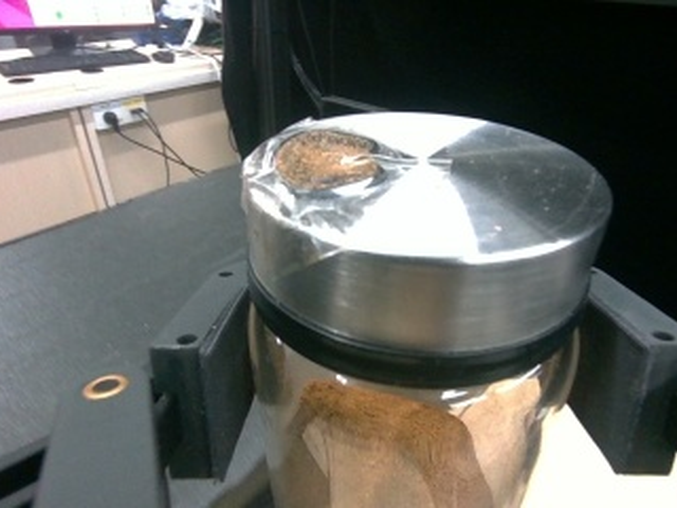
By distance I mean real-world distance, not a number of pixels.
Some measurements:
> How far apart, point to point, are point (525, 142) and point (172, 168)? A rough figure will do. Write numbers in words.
One hundred seventy-seven centimetres.
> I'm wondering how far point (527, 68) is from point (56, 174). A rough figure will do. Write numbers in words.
One hundred thirty-seven centimetres.
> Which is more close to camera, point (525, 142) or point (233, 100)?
Point (525, 142).
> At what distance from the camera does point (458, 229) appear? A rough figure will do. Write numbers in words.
Six centimetres.
